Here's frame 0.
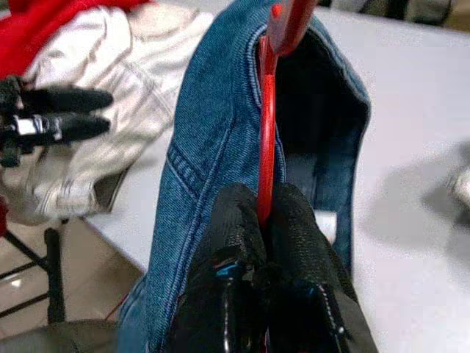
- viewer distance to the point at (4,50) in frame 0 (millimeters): 384
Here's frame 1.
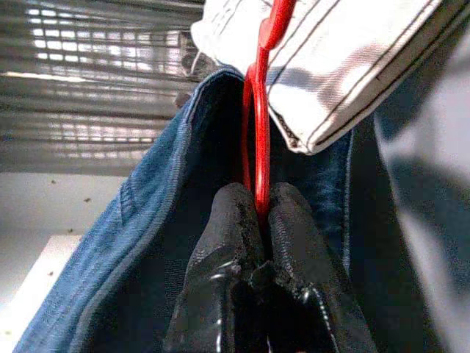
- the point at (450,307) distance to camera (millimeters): 116
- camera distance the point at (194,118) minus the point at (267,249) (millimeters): 42
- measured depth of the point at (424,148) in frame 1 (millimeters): 127
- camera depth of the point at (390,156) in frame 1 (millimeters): 146
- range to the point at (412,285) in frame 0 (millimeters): 252
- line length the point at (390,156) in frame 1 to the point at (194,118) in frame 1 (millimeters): 99
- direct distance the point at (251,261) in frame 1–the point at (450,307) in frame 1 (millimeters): 104
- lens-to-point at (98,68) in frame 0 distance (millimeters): 373
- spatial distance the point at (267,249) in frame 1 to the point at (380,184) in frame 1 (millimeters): 104
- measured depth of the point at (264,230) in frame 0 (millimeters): 78
